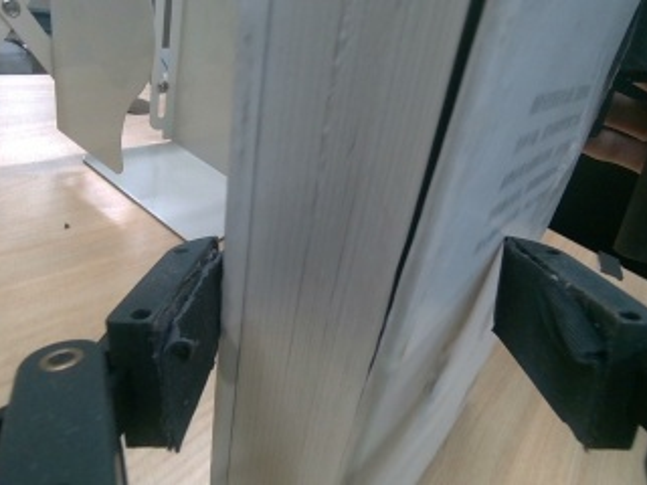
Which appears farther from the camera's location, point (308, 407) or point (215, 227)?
point (215, 227)

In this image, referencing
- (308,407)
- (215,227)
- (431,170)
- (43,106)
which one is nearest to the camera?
(431,170)

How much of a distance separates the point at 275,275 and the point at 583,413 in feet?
0.182

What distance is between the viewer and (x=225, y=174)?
0.362 metres

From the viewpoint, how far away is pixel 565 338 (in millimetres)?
73

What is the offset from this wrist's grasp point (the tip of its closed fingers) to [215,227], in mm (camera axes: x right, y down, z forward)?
(-82, -18, 187)

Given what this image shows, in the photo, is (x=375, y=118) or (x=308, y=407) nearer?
(x=375, y=118)

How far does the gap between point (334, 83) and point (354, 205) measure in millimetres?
18

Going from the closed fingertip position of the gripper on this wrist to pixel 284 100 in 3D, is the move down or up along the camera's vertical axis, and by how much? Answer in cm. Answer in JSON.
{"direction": "up", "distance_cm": 3.0}

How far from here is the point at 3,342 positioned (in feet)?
0.615

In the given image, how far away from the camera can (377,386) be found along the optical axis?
0.075m

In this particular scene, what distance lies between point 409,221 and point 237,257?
0.036 m

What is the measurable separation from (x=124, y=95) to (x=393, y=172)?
24.6cm

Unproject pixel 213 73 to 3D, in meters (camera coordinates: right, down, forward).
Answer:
(-0.085, -0.130, 0.334)

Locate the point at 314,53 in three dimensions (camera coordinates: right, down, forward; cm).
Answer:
(-0.1, -2.7, 6.2)

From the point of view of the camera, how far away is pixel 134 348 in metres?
0.065

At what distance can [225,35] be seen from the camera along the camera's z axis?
12.41 inches

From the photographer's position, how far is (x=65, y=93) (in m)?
0.284

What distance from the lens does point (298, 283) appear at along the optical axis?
77 mm

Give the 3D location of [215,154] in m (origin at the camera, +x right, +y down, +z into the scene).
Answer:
(-0.089, -0.073, 0.360)

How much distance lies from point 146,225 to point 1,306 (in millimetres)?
98

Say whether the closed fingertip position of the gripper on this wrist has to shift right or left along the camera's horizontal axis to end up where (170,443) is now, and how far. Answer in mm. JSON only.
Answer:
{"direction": "left", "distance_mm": 32}

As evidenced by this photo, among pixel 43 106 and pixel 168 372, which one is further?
pixel 43 106

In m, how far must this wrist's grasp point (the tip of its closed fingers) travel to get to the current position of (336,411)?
0.041

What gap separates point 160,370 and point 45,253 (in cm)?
21.4

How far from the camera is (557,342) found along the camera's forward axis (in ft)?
0.247

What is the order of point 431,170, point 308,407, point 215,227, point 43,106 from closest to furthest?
point 431,170, point 308,407, point 215,227, point 43,106
